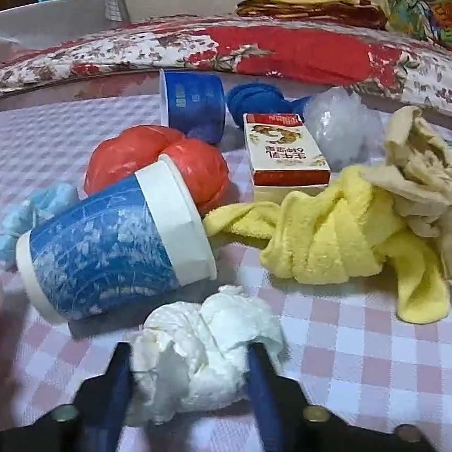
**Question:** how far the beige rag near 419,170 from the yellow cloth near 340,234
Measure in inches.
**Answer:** ~1.8 in

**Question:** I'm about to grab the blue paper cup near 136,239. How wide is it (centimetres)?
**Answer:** Roughly 5.2 cm.

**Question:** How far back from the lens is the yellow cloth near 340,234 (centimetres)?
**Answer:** It's 13.2 cm away.

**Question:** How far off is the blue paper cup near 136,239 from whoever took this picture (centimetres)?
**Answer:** Roughly 13.1 cm.

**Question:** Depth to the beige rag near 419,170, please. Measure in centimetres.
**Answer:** It's about 10.3 cm away.

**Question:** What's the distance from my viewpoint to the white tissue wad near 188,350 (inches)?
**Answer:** 4.5 in, roughly.

